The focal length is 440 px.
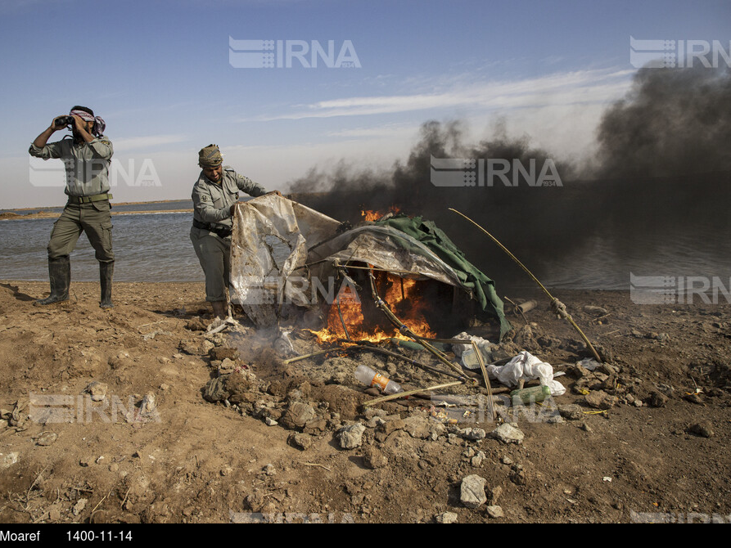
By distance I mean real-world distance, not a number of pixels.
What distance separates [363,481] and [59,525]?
5.70 feet

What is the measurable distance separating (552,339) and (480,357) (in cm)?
169

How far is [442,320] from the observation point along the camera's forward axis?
17.0ft

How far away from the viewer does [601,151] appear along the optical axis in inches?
578

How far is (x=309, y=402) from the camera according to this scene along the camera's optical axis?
11.7 feet

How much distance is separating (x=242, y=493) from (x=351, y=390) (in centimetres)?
136

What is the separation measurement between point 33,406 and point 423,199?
9.56 m

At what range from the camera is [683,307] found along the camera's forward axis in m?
6.07

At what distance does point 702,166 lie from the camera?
48.9 ft

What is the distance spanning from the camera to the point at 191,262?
1319cm

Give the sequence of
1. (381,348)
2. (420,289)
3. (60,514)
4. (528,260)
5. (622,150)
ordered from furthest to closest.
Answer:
(622,150)
(528,260)
(420,289)
(381,348)
(60,514)

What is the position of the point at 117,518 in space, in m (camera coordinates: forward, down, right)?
(2.46, 1.39, -1.41)

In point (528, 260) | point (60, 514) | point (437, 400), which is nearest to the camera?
point (60, 514)

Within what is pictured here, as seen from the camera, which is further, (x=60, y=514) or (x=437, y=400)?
(x=437, y=400)

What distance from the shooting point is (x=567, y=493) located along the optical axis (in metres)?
2.68

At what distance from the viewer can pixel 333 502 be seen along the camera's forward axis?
8.61ft

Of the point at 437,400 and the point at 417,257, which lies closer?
the point at 437,400

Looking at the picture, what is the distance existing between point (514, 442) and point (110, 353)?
3.42m

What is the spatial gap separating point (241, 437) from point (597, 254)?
10.1 m

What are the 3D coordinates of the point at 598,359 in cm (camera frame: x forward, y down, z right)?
(441, 85, 233)

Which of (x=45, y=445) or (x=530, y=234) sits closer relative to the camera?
(x=45, y=445)

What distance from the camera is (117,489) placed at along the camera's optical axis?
259cm

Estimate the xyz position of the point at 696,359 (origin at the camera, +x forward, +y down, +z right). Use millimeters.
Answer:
(4399, 849, 3280)
